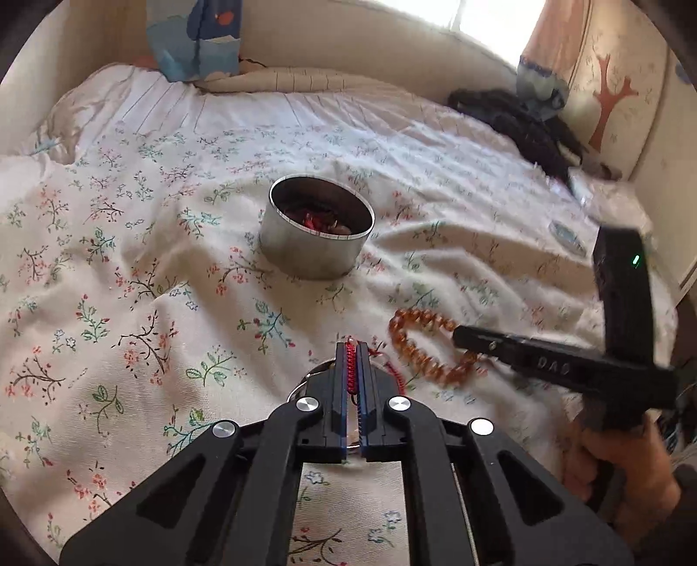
**please estimate depth for the spot at pixel (331,106)
Answer in inches.**
24.1

**am i right that the spot at pixel (212,399) is further from camera than the spot at pixel (333,266)**
no

**What's the depth to the spot at pixel (523,141)? Answer in inches.**
28.5

**Could you work out the distance between the spot at pixel (331,106) and the spot at pixel (182,247)? Answer in inches.**
24.3

**How much greater is the camera distance to the spot at pixel (550,313) than to the spot at pixel (182,247)? Answer in inches.**
2.5

